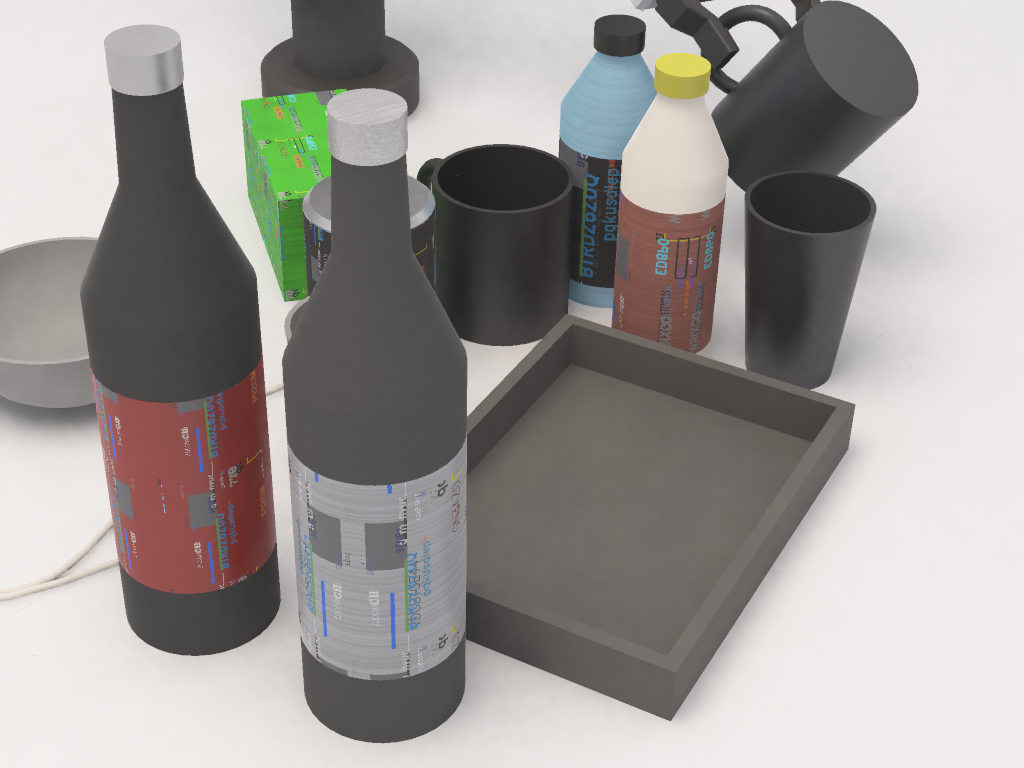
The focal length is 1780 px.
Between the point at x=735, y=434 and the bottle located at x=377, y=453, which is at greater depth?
The point at x=735, y=434.
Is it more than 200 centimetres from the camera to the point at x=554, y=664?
No.
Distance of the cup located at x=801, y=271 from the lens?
About 98.2 centimetres.
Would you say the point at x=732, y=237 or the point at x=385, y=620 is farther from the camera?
The point at x=732, y=237.
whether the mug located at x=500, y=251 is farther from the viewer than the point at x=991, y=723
Yes.
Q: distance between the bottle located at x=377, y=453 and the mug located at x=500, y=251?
About 34.0 centimetres.
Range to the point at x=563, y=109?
About 105.7 centimetres.
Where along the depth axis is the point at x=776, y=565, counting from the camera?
About 91.5 centimetres.
